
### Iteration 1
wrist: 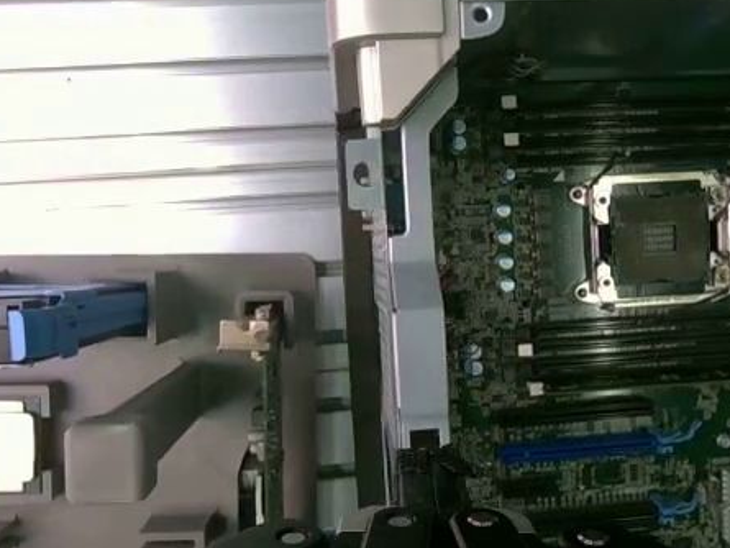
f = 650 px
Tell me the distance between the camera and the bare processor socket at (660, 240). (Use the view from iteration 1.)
~36.1 centimeters
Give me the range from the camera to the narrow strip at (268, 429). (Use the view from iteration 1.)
~30.3 centimeters

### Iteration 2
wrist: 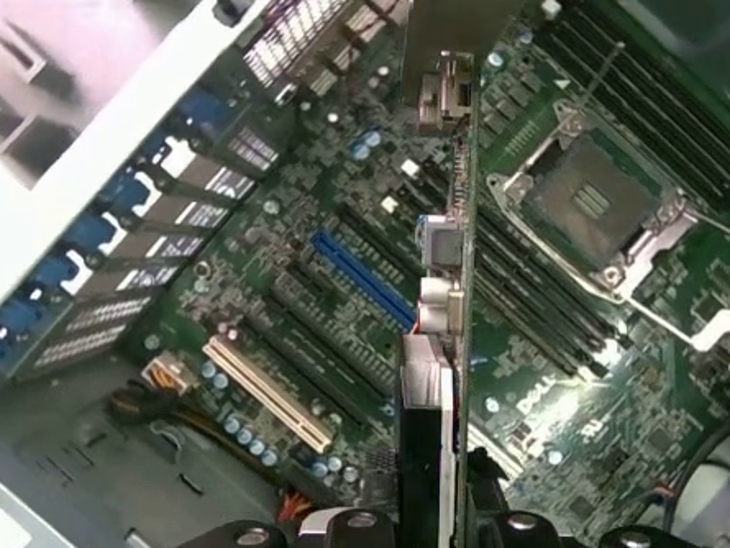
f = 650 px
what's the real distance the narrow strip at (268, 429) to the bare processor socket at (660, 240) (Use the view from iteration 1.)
~24.0 centimeters
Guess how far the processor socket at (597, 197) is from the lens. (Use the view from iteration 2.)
~35.1 centimeters
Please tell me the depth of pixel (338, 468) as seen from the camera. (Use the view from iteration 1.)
~38.2 centimeters
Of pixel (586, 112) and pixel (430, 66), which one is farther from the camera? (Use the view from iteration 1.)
pixel (586, 112)
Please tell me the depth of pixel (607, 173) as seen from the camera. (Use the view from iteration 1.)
~35.9 centimeters
